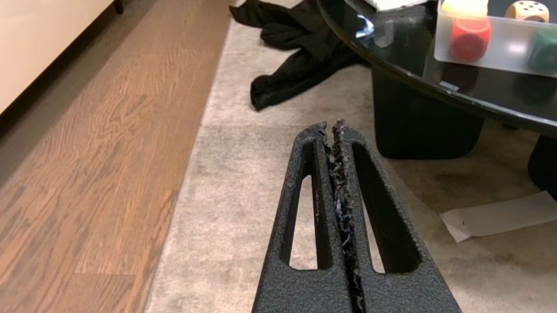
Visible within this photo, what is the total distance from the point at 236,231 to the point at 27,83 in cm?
71.5

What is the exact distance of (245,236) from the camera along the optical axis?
36.55 inches

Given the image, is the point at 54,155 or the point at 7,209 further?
the point at 54,155

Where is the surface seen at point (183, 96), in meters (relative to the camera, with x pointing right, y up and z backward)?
(-0.284, 0.181, -1.331)

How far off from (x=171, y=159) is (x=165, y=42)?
25.91 inches

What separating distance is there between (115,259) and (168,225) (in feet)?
0.408

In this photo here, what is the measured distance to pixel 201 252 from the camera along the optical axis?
0.900m

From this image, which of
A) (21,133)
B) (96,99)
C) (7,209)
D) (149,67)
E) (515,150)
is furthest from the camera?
(149,67)

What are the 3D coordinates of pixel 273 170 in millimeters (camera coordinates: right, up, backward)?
(-12, -32, -1075)

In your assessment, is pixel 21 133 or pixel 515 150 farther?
pixel 21 133

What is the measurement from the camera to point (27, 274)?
2.886ft

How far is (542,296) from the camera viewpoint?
0.801 meters

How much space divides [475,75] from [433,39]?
0.352 feet

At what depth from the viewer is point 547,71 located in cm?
57.8

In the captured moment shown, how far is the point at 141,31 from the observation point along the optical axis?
5.501 feet

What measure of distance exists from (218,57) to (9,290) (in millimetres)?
929

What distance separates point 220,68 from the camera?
144.5 centimetres

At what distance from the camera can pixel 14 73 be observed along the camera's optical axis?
113.6 centimetres

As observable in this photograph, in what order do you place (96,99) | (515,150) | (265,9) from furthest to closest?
1. (265,9)
2. (96,99)
3. (515,150)

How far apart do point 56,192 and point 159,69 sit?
56.8cm

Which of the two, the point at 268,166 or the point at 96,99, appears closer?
the point at 268,166

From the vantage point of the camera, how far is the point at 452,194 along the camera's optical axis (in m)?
0.995

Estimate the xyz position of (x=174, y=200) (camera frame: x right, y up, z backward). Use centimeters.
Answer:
(-23.5, -9.7, -101.3)
